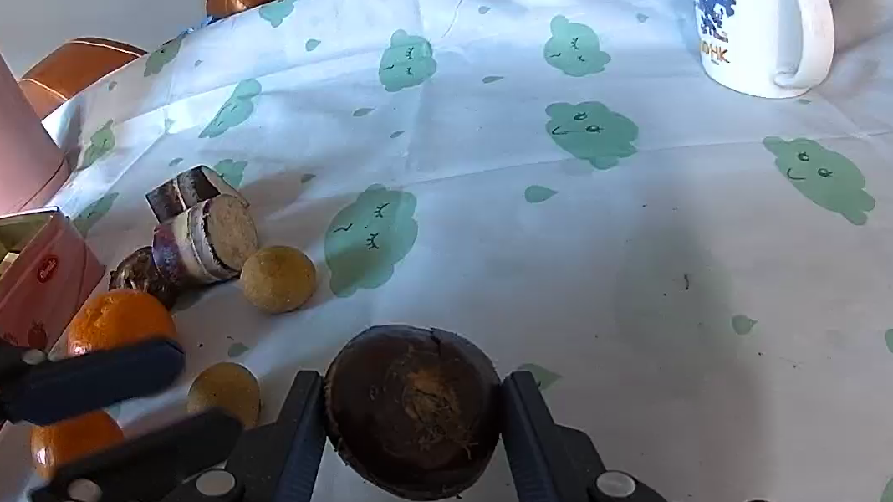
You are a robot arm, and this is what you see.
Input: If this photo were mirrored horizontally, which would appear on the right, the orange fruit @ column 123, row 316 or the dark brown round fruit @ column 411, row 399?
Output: the orange fruit
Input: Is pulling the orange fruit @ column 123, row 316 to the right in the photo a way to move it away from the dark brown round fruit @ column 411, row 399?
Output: no
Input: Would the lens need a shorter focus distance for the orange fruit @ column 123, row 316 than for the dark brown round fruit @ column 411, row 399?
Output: no
